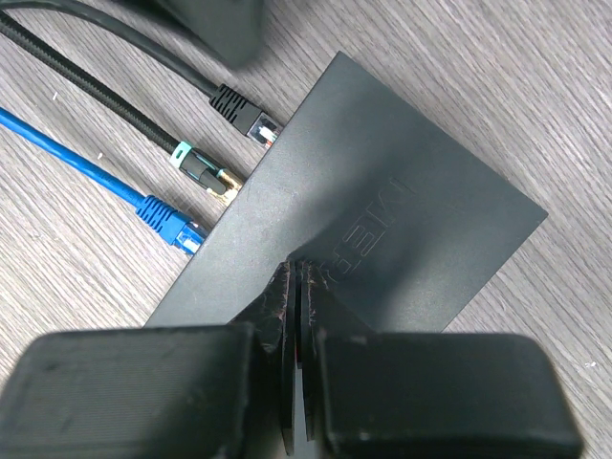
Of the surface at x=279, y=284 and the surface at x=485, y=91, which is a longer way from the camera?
the surface at x=485, y=91

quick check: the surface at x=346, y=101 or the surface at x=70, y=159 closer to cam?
the surface at x=346, y=101

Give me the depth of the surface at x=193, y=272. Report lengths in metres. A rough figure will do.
0.16 m

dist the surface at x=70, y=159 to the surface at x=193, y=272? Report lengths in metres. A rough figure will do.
0.07 m

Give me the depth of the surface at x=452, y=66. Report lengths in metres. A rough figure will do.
0.16 m

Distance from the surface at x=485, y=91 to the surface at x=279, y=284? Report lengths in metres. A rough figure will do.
0.12 m

